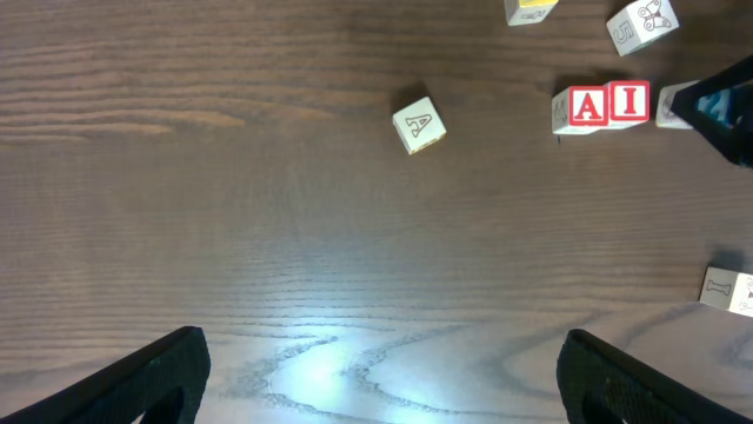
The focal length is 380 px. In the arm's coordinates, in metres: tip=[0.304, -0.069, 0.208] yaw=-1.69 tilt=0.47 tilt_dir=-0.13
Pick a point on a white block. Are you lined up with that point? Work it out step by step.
White block: pixel (727, 284)
Spot straight below the gripper: (377, 256)
Error right in the picture ≈ 0.267 m
Error up in the picture ≈ -0.016 m
Picture right, in the arm's axes = (cos(yaw), sin(yaw)) = (cos(-1.69), sin(-1.69)) = (-0.119, -0.993)
Picture up, in the arm's axes = (-sin(yaw), cos(yaw)) = (0.993, -0.119)
Move = error right * picture right + error up * picture up = 0.267 * (-0.119, -0.993) + (-0.016) * (0.993, -0.119) = (-0.048, -0.263) m
Goal = tip + move = (0.304, -0.069) + (-0.048, -0.263) = (0.256, -0.332) m
Length of the move = sqrt((-0.048)^2 + (-0.263)^2) = 0.267 m
Lined up (within 0.02 m)? 0.267 >= 0.02, so no
